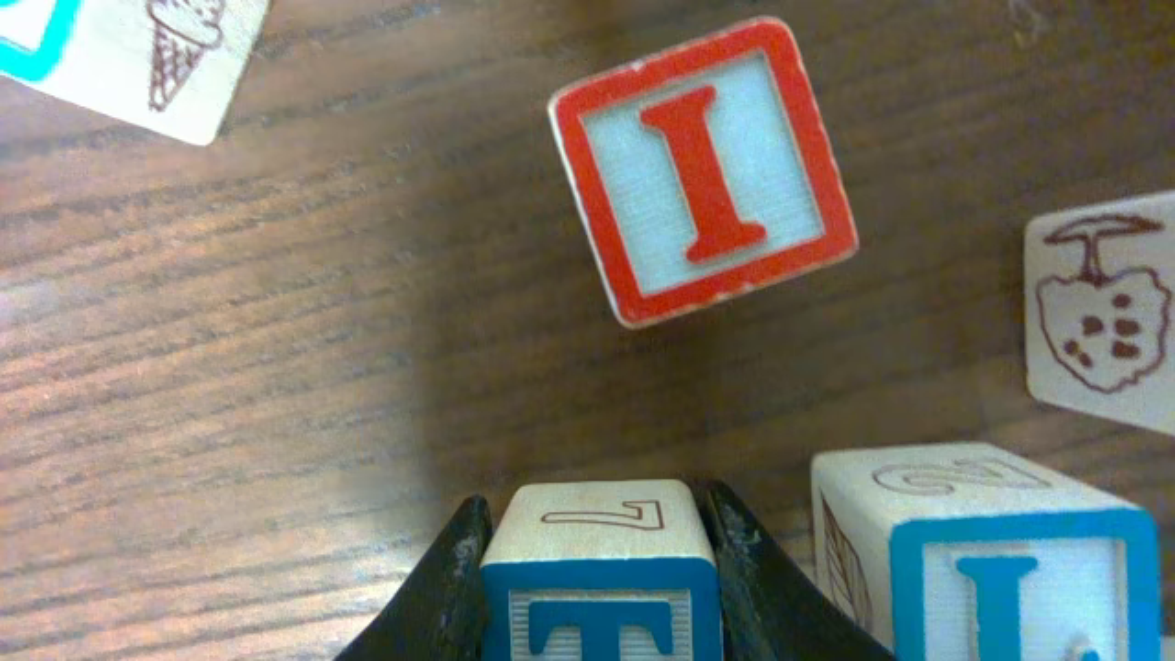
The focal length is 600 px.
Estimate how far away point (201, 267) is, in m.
0.106
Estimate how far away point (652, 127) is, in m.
0.069
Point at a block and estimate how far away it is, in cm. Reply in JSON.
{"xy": [691, 136], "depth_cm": 6.9}
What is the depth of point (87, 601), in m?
0.110
